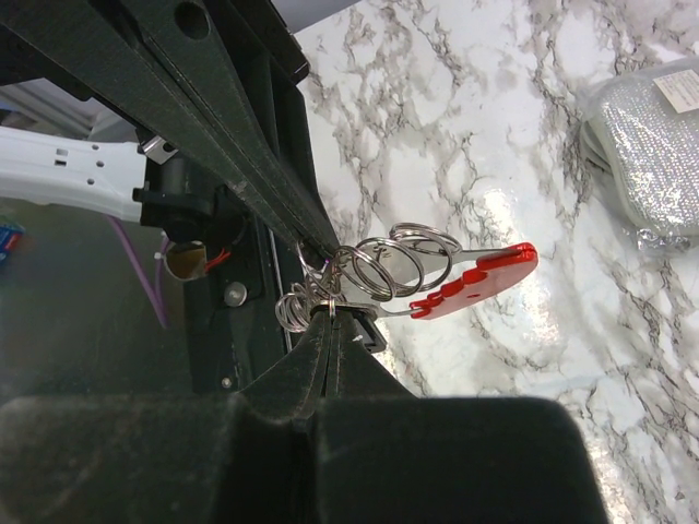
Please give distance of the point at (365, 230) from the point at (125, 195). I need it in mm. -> 239 mm.
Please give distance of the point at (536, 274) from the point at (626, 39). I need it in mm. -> 259 mm.
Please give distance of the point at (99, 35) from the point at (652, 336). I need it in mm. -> 421 mm.
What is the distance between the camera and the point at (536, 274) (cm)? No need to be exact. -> 40 cm.
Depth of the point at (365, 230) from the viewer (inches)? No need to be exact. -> 19 in.
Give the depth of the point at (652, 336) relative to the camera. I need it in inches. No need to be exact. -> 14 in.
